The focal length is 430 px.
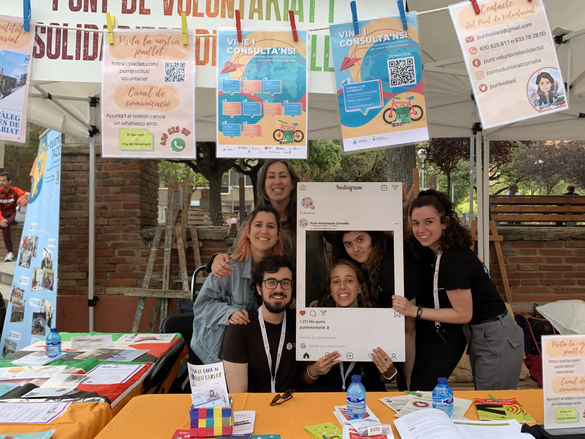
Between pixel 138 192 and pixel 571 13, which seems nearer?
pixel 571 13

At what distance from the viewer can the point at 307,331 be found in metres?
2.13

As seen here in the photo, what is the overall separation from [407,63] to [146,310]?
4.02m

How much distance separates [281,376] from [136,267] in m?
3.21

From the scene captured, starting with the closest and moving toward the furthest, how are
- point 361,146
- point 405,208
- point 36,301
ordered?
point 361,146, point 405,208, point 36,301

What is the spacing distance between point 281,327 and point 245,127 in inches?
40.8

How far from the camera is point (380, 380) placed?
2.33 meters

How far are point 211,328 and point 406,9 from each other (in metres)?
1.99

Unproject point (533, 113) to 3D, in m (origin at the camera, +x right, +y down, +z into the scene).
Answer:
(1.07, -0.47, 1.87)

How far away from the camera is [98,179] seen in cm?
489

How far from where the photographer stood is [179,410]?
1.81 metres

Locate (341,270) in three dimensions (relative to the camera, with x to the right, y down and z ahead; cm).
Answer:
(25, 26, 219)

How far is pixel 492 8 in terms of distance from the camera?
6.42ft

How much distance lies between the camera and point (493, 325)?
2.28 meters

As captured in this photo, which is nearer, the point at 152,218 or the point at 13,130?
the point at 13,130

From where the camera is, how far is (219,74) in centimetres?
213

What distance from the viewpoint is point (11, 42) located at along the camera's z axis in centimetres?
212

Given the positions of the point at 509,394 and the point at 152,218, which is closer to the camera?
the point at 509,394

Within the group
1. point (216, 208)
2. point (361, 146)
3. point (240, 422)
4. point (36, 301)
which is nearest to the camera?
point (240, 422)

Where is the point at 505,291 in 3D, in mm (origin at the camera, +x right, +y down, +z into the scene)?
(2432, 821, 4812)

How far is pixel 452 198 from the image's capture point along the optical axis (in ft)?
56.4

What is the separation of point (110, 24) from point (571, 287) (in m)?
5.24

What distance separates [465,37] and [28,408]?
2515mm
